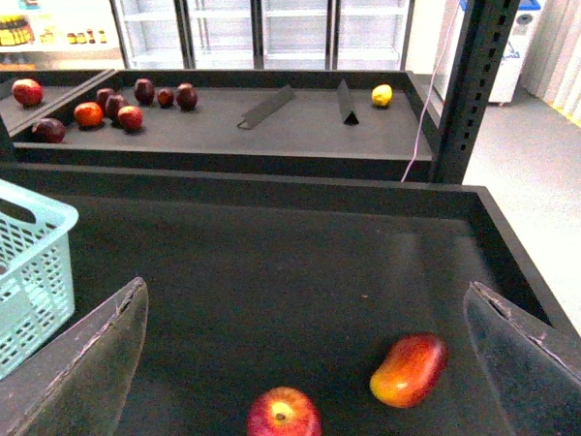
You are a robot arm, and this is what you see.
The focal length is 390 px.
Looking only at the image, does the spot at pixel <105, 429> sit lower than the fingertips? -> yes
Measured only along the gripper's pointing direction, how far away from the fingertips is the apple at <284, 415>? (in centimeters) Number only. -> 16.8
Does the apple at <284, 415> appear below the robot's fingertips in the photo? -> yes
